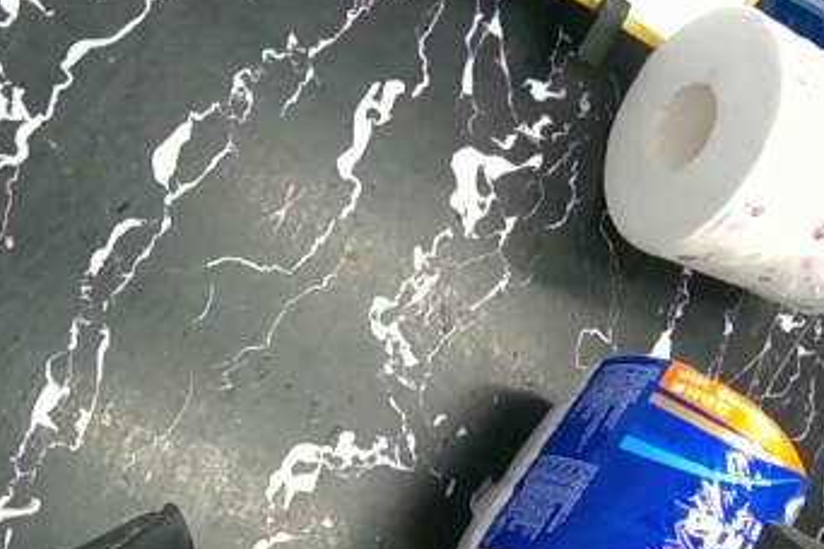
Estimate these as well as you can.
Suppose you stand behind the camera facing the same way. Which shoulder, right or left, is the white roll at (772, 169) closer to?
Right.
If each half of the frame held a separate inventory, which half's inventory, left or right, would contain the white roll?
Right.
